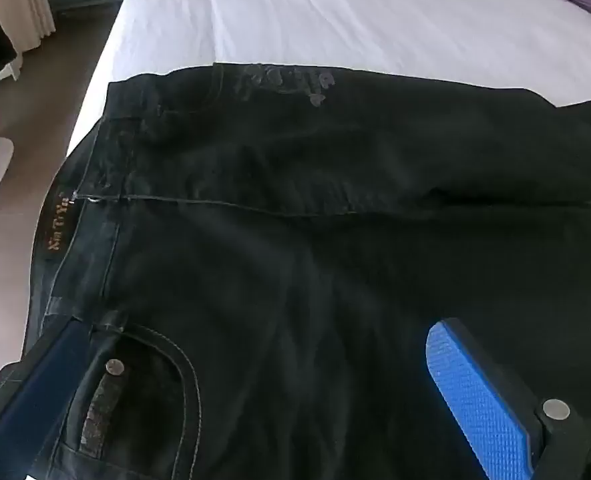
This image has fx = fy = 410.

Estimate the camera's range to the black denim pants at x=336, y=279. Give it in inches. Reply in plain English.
The camera sees the black denim pants at x=336, y=279 at a depth of 10 inches.
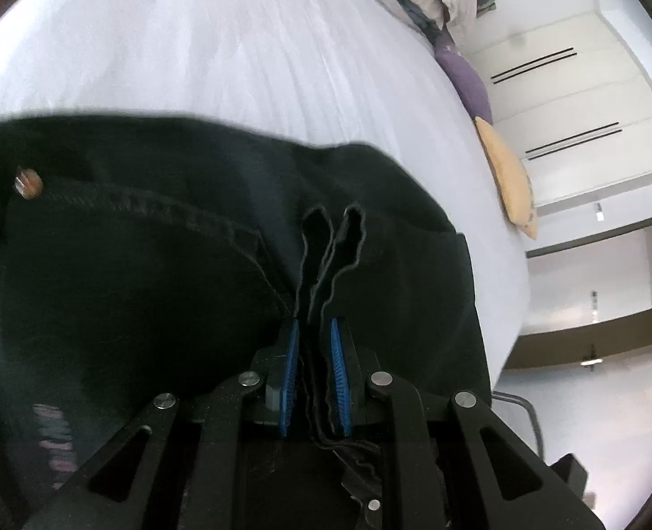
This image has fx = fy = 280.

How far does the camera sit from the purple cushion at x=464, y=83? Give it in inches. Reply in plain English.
Measured from the camera, the purple cushion at x=464, y=83 is 32 inches away.
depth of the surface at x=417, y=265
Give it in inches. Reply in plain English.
From the viewpoint of this photo, the surface at x=417, y=265 is 8 inches away.
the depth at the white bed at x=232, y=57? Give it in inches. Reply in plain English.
The z-distance from the camera to the white bed at x=232, y=57 is 7 inches.
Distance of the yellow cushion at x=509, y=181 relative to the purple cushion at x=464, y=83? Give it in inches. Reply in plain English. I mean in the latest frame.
Measured point to point, the purple cushion at x=464, y=83 and the yellow cushion at x=509, y=181 are 17 inches apart.
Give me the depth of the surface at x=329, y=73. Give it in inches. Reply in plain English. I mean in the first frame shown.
The distance from the camera to the surface at x=329, y=73 comes out to 16 inches.
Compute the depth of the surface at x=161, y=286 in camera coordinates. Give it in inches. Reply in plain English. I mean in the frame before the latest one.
The camera sees the surface at x=161, y=286 at a depth of 10 inches.
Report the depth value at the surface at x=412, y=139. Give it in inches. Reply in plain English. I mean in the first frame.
The range from the camera to the surface at x=412, y=139 is 14 inches.
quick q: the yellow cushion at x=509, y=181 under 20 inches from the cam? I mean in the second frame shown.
no
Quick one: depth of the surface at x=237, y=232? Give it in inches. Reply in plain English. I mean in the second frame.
The range from the camera to the surface at x=237, y=232 is 5 inches.
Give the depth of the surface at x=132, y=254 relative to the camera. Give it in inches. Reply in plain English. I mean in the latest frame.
The z-distance from the camera to the surface at x=132, y=254 is 4 inches.
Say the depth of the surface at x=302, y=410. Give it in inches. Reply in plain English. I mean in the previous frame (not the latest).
From the lens, the surface at x=302, y=410 is about 8 inches away.
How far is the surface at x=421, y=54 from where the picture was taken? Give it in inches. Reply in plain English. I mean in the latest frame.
The surface at x=421, y=54 has a depth from the camera of 26 inches.
